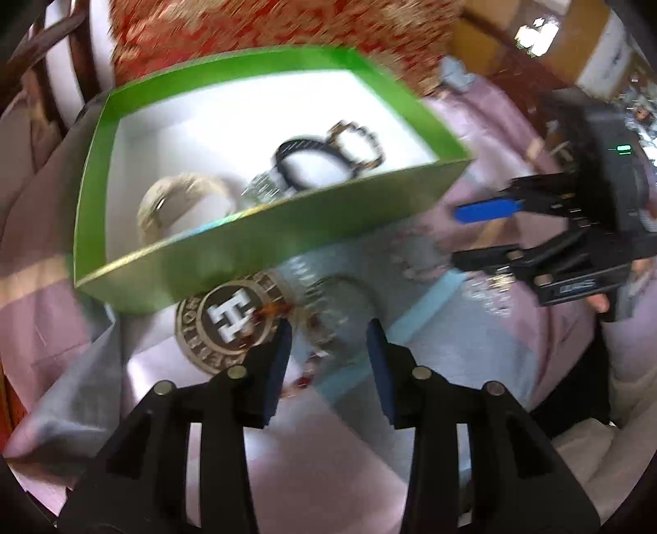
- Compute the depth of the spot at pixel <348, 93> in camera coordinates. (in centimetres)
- 25.6 centimetres.
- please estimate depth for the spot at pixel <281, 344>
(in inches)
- The spot at pixel <281, 344> sits about 3.9 inches away.
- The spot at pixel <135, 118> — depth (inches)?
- The camera is 6.6 inches from the spot at pixel <135, 118>.
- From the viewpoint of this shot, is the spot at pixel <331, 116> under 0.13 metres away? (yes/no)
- No
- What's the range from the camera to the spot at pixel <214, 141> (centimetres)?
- 20.7 centimetres.
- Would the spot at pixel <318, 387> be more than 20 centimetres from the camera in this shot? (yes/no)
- No
